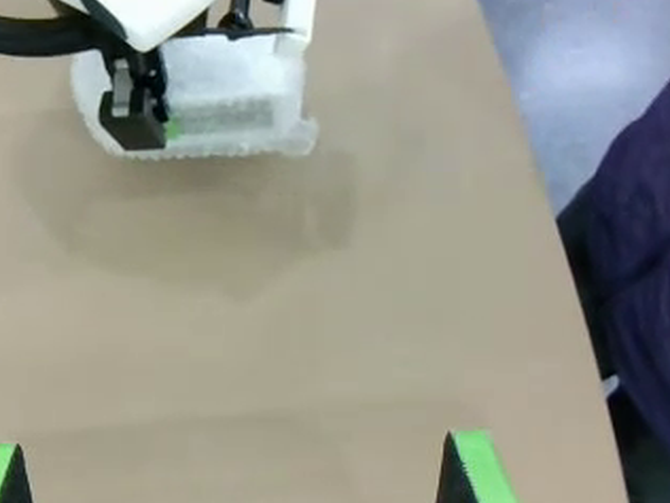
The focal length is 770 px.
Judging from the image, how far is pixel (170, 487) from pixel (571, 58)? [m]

1.712 meters

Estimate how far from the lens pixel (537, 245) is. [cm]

55.1 centimeters

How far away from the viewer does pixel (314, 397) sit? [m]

0.489 meters

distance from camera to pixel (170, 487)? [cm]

45.6 centimeters

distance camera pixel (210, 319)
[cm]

51.0 centimeters

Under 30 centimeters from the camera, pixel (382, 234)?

nope

